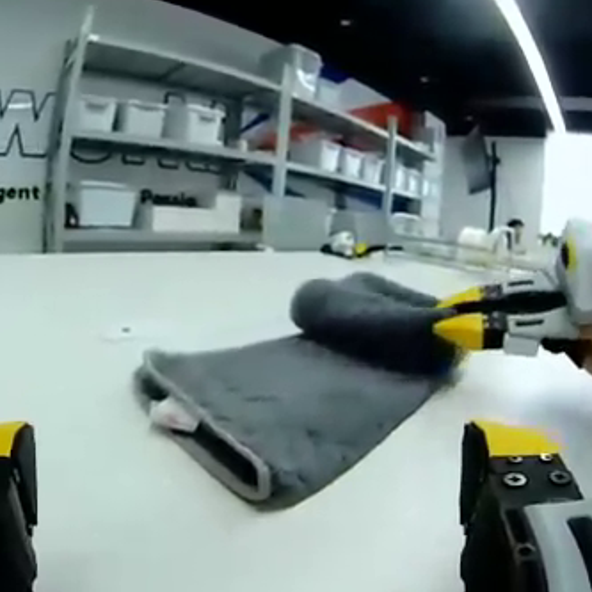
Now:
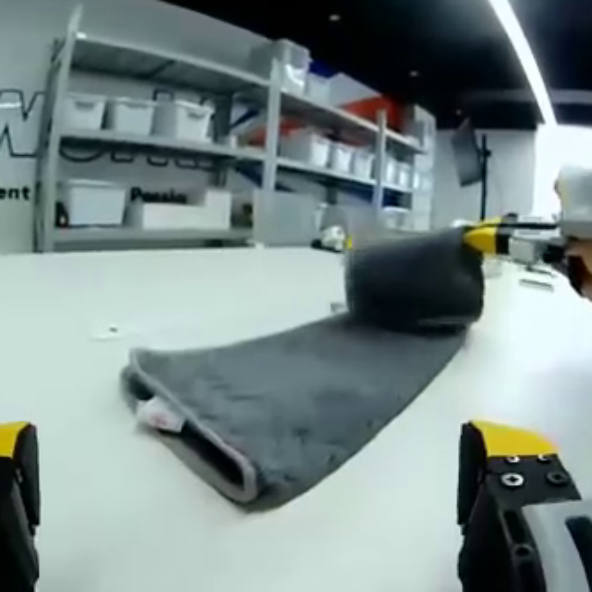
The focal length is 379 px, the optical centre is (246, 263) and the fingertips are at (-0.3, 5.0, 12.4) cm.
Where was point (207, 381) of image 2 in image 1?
[220, 382]
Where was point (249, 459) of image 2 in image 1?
[263, 459]
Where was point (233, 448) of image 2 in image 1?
[248, 449]
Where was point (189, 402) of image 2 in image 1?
[203, 403]
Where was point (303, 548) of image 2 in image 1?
[314, 547]
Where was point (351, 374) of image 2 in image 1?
[360, 377]
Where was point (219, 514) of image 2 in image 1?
[231, 513]
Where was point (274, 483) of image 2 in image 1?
[288, 483]
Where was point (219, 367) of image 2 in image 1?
[232, 368]
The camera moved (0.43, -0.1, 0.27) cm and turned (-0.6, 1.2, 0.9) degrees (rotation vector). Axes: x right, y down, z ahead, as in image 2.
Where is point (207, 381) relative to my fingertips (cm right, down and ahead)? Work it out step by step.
Same point in image 1: (220, 382)
Lens distortion: small
Without the rotation = (220, 382) rotated by (0.6, -1.2, -0.9) degrees = (214, 378)
Disparity in x = 214 - 207 = 7 px, too small to triangulate
Depth by eye: about 26.7 cm
Right of the camera: about -2.9 cm
Down from the camera: about 8.6 cm
From the fingertips = (right, down, depth) - fingertips = (-2.9, 8.6, 26.7) - (-0.3, 5.0, 12.4) = (-2.6, 3.6, 14.3) cm
If I closed now, would that point be between the fingertips? no
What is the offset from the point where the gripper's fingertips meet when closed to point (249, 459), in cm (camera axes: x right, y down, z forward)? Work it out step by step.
Same point in image 1: (263, 459)
Lens distortion: too large to triangulate
Depth by eye: about 17.7 cm
Right of the camera: about 0.2 cm
Down from the camera: about 10.1 cm
From the fingertips = (right, down, depth) - fingertips = (0.2, 10.1, 17.7) - (-0.3, 5.0, 12.4) = (0.5, 5.1, 5.3) cm
If I closed now, would that point be between the fingertips? no
